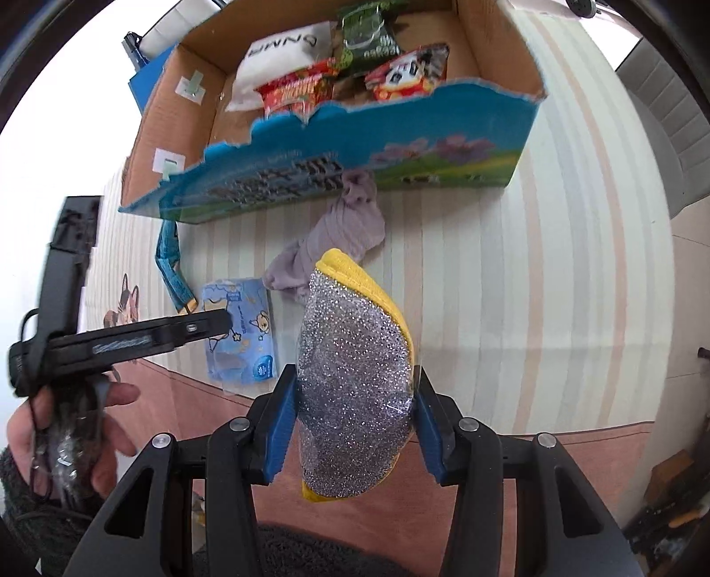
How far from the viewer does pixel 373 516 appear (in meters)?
0.220

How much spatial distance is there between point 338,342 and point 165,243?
0.264 m

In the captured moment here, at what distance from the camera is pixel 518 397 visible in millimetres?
173

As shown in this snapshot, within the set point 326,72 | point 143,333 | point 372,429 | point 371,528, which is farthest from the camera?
point 371,528

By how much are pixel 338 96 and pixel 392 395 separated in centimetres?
23.9

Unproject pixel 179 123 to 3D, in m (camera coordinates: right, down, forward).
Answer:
(-0.193, -0.196, 0.208)

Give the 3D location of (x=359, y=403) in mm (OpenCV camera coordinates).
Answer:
(2, 41, 105)

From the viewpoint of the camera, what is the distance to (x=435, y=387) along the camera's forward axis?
196 mm

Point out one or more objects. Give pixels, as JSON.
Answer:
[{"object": "white pouch", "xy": [275, 58]}]

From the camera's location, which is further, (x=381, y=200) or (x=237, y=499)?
(x=381, y=200)

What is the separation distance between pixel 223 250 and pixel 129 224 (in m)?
0.307

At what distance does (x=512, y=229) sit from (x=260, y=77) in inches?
9.90

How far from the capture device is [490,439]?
0.067 m

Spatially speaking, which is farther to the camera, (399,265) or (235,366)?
(235,366)

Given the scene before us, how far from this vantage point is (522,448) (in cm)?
6.6

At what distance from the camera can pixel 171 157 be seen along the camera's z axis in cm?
21.2

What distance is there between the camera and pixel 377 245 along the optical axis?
18.8 cm

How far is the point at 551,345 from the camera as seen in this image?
0.163 meters
